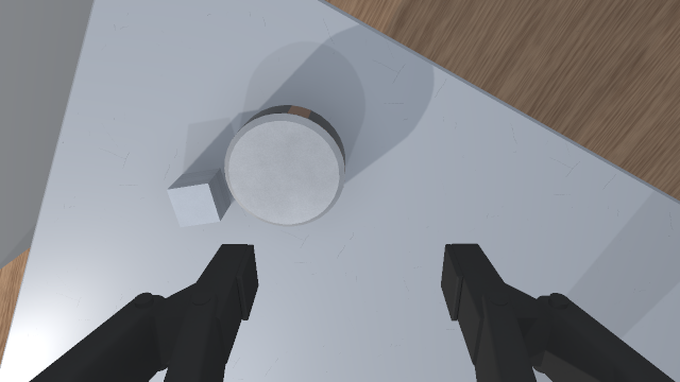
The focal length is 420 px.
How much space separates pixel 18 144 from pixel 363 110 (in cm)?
65.2

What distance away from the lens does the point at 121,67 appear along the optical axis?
29.9 cm

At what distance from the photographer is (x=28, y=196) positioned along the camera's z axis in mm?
780

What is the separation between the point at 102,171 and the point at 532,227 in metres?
0.348

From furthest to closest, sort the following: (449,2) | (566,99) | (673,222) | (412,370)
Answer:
(566,99)
(449,2)
(412,370)
(673,222)

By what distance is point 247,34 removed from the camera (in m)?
0.288

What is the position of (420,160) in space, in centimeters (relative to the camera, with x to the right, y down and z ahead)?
(6.2, -2.3, 32.2)

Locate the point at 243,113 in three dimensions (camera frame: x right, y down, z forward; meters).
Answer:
(-0.071, -0.058, 0.310)

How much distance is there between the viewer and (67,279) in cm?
37.3

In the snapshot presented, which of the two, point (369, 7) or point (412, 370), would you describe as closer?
point (412, 370)

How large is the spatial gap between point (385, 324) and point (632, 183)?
0.234 metres

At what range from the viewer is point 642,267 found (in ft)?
1.167

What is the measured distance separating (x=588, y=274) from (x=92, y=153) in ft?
1.370

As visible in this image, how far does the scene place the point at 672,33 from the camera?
0.862 m

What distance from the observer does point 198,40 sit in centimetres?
29.0

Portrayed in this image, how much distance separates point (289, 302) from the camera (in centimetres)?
37.8
